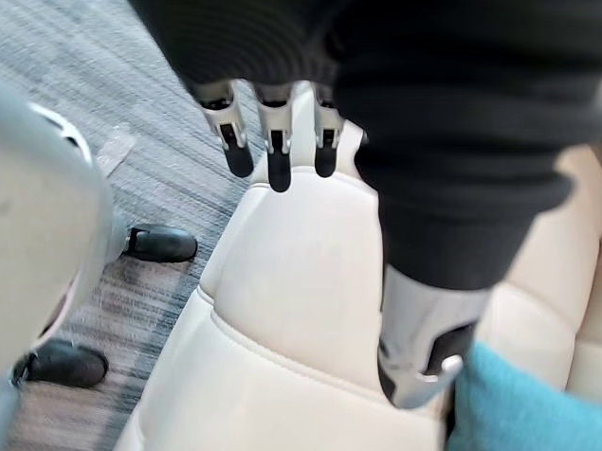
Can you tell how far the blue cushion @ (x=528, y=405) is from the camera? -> 256 mm
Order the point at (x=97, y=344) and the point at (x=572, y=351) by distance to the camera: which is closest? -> the point at (x=572, y=351)
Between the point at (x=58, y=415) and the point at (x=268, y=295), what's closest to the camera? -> the point at (x=268, y=295)
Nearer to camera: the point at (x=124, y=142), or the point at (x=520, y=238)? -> the point at (x=520, y=238)
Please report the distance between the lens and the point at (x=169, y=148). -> 588 mm
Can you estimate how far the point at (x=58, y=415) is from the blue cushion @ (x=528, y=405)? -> 697 mm
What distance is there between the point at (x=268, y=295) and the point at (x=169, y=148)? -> 445 mm
